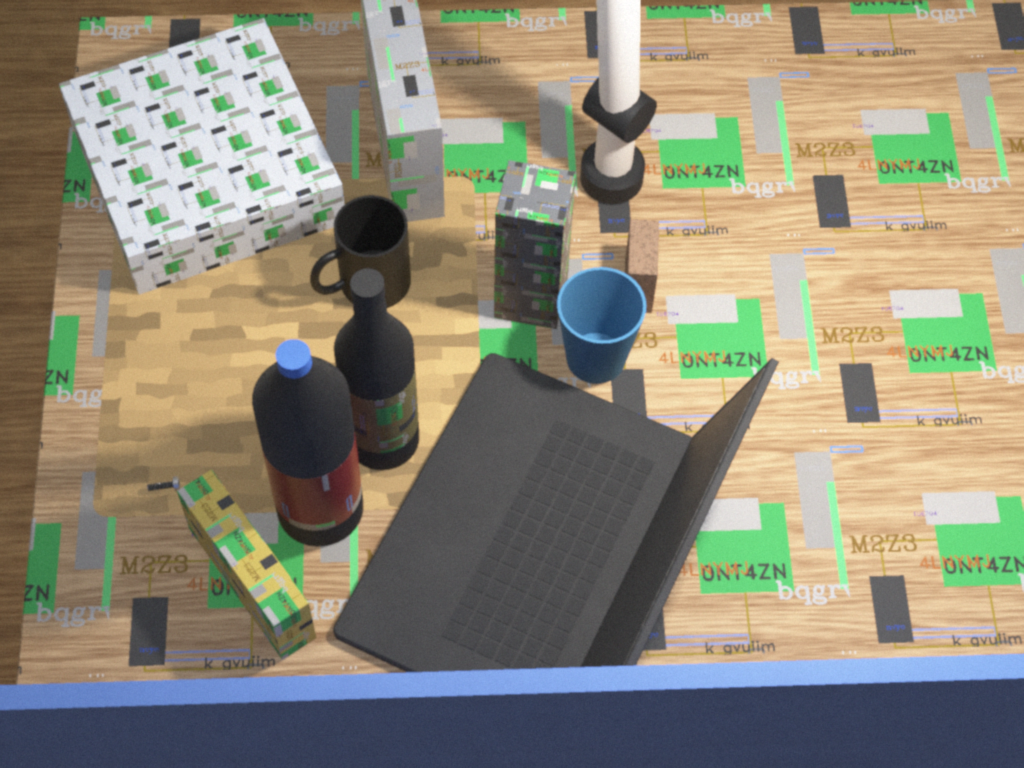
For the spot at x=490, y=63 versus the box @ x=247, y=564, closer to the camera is the box @ x=247, y=564.
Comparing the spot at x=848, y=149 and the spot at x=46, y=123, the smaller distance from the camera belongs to the spot at x=848, y=149.
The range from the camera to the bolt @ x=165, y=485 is 1.86 meters.
